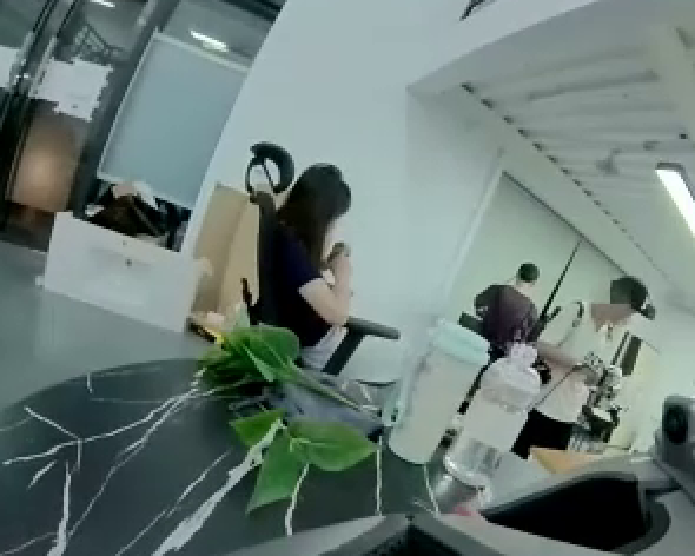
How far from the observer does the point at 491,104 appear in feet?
10.175

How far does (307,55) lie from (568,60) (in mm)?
1930

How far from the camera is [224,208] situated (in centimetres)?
278.7

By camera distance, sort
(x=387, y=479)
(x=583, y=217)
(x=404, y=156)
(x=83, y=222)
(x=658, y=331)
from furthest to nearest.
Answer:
1. (x=658, y=331)
2. (x=583, y=217)
3. (x=404, y=156)
4. (x=83, y=222)
5. (x=387, y=479)

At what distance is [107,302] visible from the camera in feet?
7.419

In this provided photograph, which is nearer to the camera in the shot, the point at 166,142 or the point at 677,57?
the point at 677,57

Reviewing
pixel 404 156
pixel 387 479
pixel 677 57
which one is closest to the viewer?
pixel 387 479

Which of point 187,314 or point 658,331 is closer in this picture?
point 187,314

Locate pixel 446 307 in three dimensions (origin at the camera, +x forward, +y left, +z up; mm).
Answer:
(3602, -1029, -294)

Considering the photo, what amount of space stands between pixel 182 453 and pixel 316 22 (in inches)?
129.03

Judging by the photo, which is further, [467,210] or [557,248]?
[557,248]

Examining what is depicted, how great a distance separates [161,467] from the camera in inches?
11.45

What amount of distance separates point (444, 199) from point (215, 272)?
2133mm

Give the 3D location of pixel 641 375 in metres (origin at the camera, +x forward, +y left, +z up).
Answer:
(4.276, -4.611, -1.397)

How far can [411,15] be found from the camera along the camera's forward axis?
284.0 centimetres

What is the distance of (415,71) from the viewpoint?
9.627 feet

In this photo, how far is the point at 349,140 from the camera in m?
2.982

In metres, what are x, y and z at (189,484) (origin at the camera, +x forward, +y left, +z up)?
(0.283, 0.151, -0.182)

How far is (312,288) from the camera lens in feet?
3.640

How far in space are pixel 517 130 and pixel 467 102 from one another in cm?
60.8

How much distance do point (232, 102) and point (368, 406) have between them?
3.089 meters

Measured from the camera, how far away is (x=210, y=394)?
0.449 m

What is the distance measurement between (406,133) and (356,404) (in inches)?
118.04
